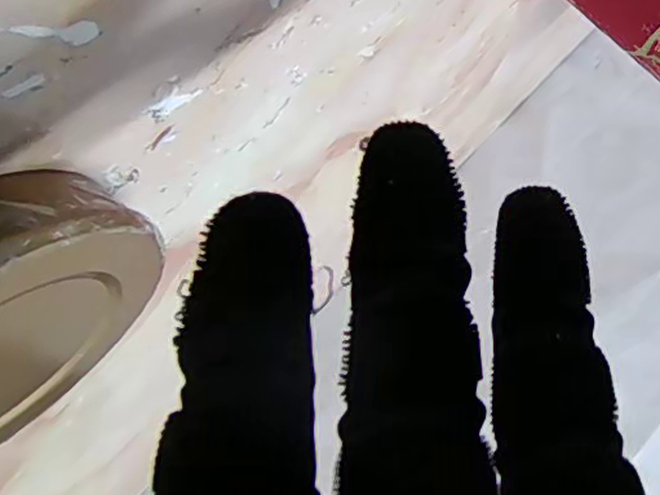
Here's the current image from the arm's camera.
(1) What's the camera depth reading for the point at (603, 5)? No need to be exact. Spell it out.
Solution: thirteen inches
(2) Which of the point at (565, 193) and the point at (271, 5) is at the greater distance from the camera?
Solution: the point at (565, 193)
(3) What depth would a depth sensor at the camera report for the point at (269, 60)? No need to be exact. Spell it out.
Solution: eight inches
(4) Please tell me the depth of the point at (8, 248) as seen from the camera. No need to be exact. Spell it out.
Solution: six inches
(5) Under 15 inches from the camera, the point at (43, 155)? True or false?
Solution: true
